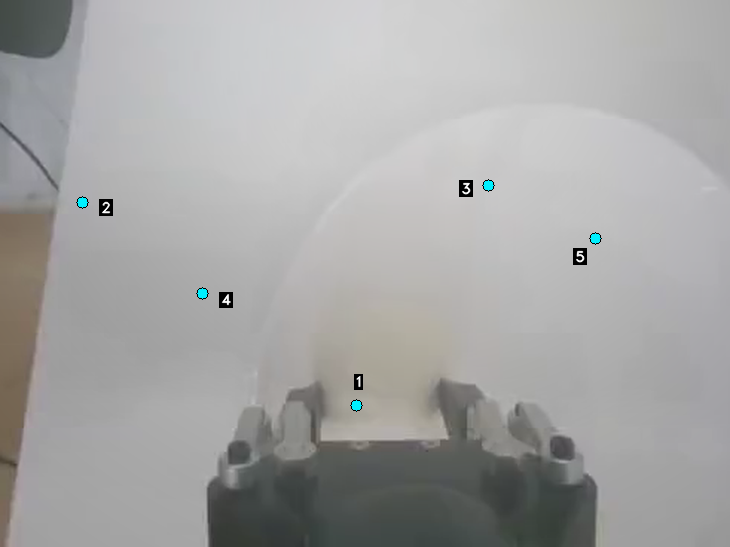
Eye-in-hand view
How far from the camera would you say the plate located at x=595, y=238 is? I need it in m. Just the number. 0.277
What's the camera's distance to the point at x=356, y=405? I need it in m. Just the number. 0.249
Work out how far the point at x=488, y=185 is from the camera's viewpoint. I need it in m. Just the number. 0.264
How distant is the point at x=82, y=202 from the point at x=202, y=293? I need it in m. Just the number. 0.076
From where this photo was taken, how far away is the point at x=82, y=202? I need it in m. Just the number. 0.245
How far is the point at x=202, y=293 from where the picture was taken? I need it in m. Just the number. 0.252
